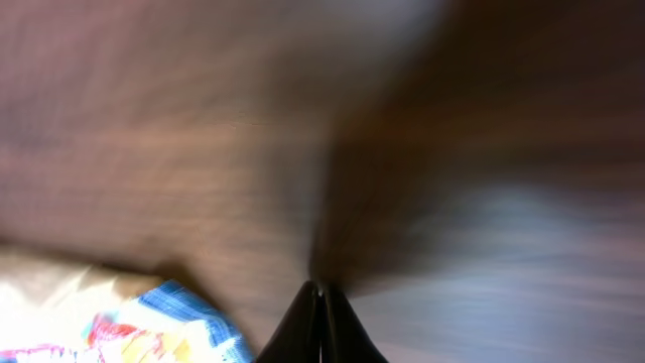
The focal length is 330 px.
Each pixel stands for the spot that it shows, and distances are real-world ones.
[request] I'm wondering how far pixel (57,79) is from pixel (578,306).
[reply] 13 centimetres
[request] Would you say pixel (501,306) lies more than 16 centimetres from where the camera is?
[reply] no
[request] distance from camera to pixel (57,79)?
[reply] 8 centimetres
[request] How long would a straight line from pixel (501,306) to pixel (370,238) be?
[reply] 3 centimetres
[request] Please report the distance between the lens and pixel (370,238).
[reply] 8 centimetres
